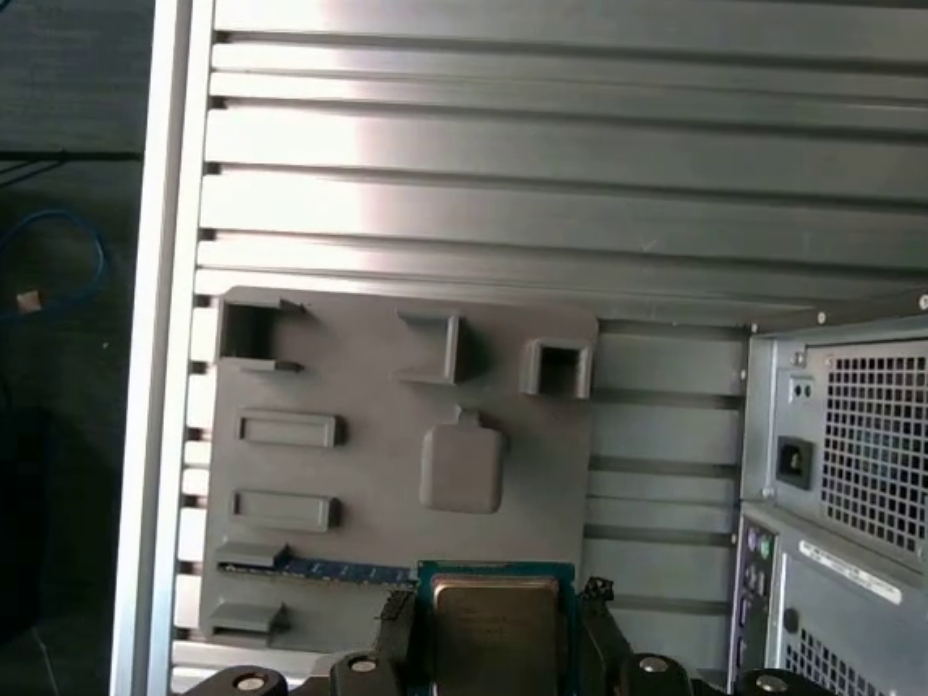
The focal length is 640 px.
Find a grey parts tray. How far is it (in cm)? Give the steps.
Position in the image: (395, 434)
Edges: (213, 464), (585, 488)
Span in pixels = sqrt((585 - 213)^2 + (488 - 464)^2) = 373 px
Real span: about 21.6 cm
Depth = focal length * real span / span in pixels = 640 * 21.6 / 373 = 37.1 cm
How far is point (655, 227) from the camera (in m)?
0.371
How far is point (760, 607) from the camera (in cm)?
32.5
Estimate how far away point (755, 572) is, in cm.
33.5
